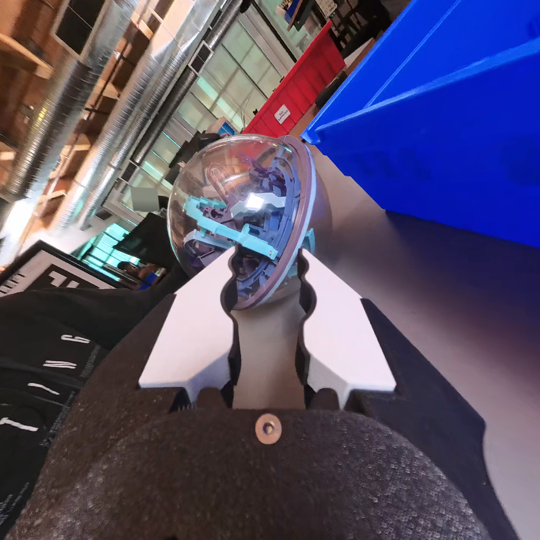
**depth of pixel (449, 374)**
109 mm

**At what distance from the camera does pixel (414, 387) appear?**
61 mm

**What is the depth value of pixel (371, 27)?**
2556 mm

